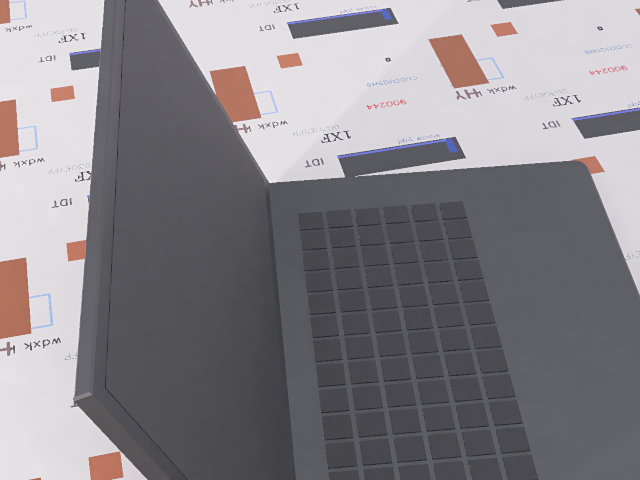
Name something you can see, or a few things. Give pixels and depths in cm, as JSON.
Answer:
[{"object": "laptop", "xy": [339, 303], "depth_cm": 72.5}]

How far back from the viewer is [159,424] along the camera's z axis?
480mm

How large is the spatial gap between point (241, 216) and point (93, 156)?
0.610 ft

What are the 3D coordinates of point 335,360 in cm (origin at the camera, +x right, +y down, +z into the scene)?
(0.9, 7.1, 69.2)

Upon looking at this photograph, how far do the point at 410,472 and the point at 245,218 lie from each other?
0.19 metres

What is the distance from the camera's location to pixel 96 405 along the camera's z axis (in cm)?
43.7

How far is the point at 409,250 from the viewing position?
75.7 cm

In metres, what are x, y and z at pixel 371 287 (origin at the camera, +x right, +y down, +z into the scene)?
(0.032, 0.030, 0.734)

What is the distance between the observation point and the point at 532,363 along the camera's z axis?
0.69 meters

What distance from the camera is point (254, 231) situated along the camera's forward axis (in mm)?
727

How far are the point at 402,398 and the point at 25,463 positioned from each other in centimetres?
21.5

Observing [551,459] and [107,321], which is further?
[551,459]

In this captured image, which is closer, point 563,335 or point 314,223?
point 563,335

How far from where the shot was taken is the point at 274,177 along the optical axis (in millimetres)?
832

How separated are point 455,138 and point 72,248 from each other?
0.940 feet

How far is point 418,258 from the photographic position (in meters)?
0.75

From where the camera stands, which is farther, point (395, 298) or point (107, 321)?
point (395, 298)

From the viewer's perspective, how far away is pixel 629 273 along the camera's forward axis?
740 mm
